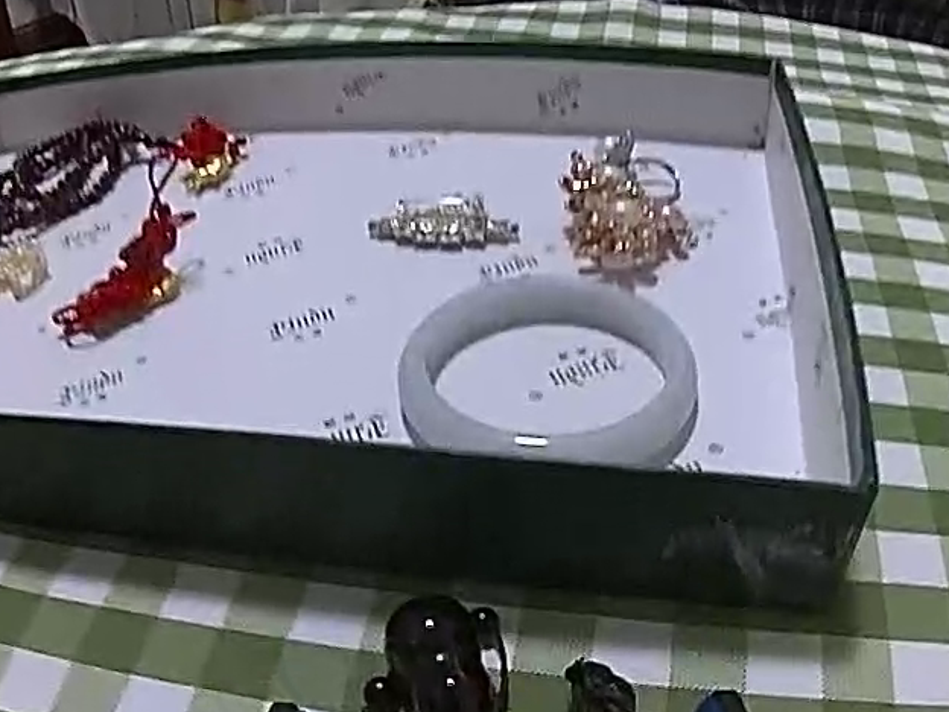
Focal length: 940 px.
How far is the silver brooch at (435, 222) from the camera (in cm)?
28.4
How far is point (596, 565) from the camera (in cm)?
17.2
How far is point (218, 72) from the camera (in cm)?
32.2
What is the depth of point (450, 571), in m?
0.181
